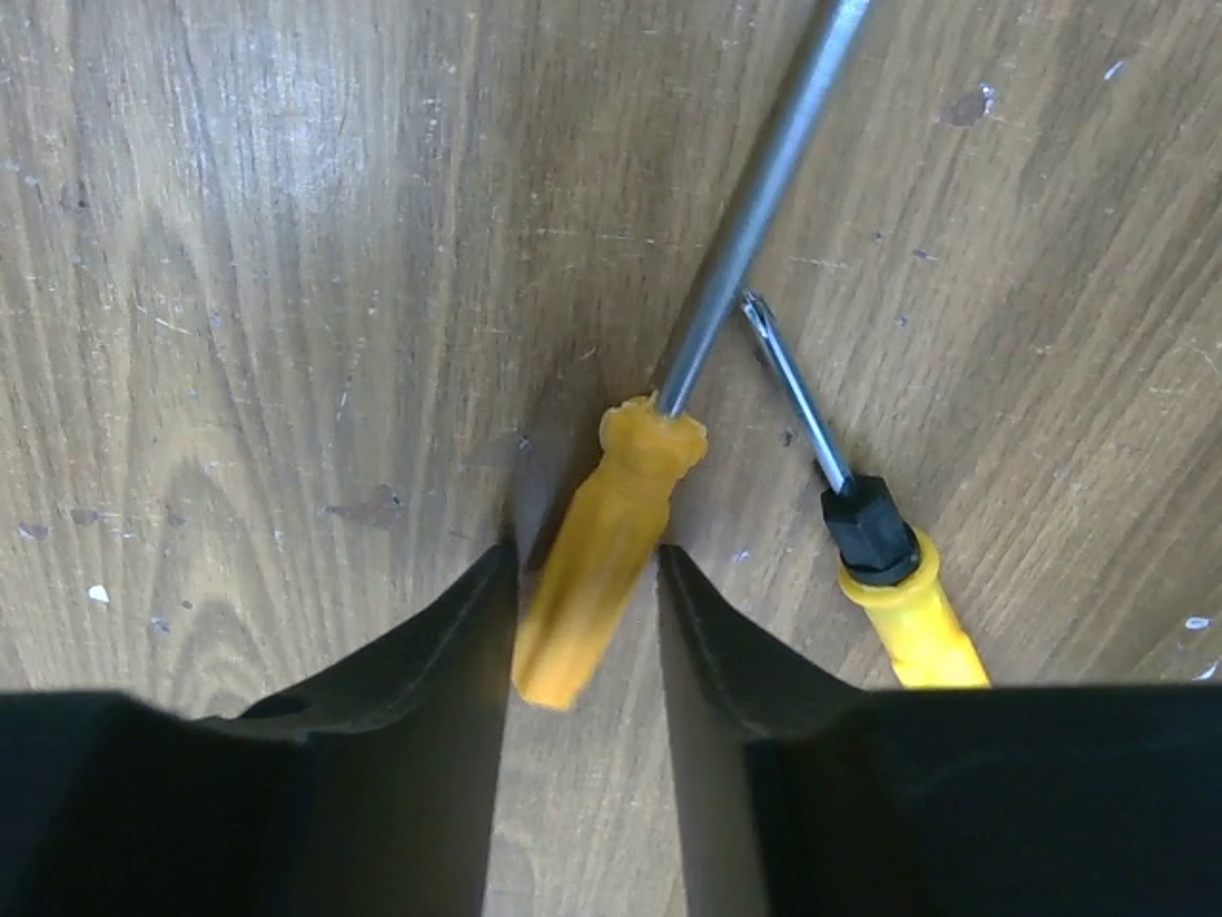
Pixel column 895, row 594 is 17 millimetres above the table.
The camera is 114 millimetres above the table.
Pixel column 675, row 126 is 0 millimetres above the table.
